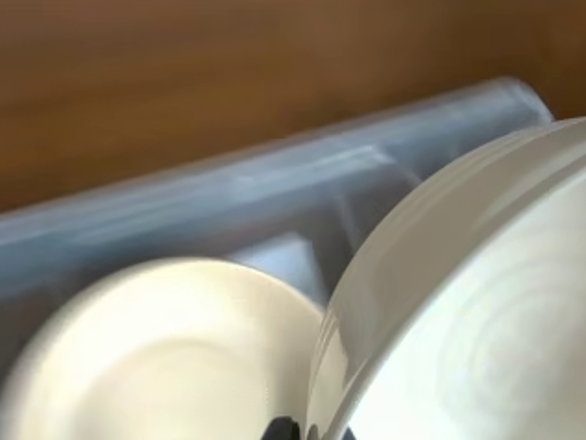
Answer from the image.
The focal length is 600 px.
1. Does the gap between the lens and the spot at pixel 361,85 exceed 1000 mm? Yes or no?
No.
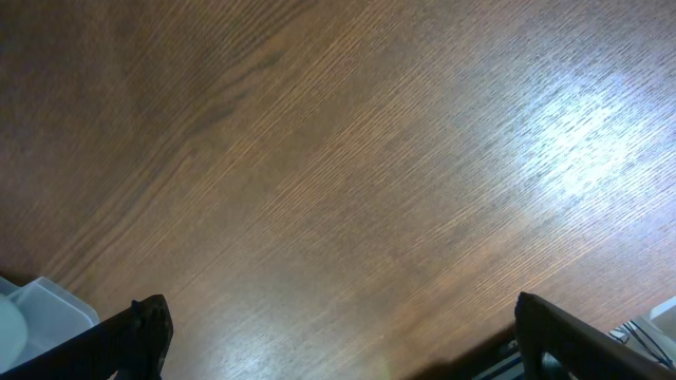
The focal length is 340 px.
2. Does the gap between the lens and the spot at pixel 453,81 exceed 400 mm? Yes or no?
No.
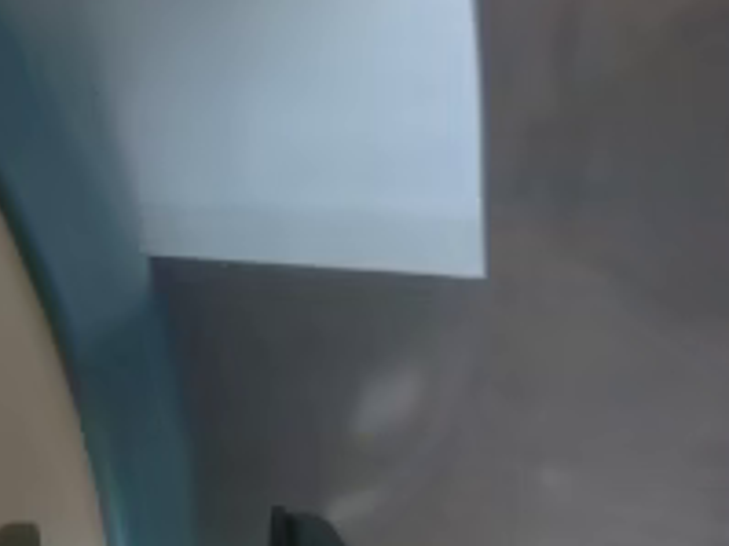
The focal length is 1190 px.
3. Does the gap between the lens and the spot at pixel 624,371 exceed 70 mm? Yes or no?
Yes.
